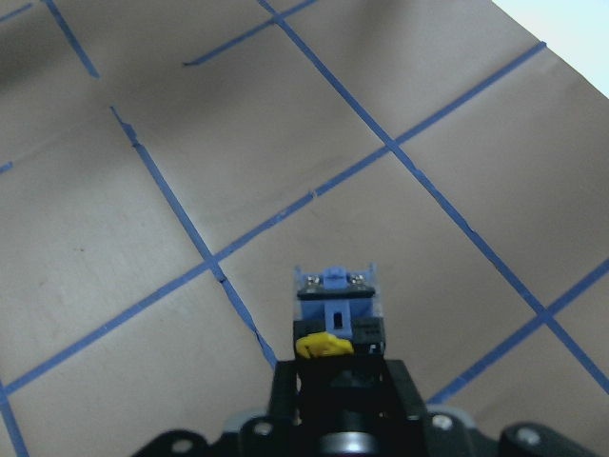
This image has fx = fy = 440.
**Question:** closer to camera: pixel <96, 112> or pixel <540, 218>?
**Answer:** pixel <540, 218>

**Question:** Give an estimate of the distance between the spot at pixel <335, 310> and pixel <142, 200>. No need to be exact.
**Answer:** about 39 centimetres

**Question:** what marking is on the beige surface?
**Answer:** Blue lines crossing in a rough grid

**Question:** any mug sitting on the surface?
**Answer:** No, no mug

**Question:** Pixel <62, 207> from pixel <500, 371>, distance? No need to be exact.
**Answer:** about 49 centimetres

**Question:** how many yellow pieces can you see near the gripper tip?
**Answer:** There is one yellow piece.

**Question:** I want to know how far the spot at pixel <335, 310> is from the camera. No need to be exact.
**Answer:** about 16 centimetres

